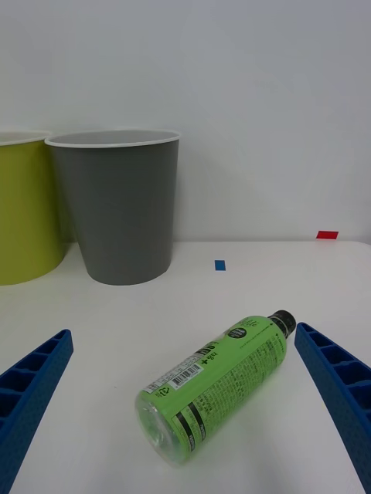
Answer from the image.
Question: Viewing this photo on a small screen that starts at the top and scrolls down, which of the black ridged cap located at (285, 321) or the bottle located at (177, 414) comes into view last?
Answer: the bottle

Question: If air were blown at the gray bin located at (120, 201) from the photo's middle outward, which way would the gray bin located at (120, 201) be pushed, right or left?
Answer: left

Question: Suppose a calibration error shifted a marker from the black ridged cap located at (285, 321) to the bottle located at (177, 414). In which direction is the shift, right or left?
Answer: left

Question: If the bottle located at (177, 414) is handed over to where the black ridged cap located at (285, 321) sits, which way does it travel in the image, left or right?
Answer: right

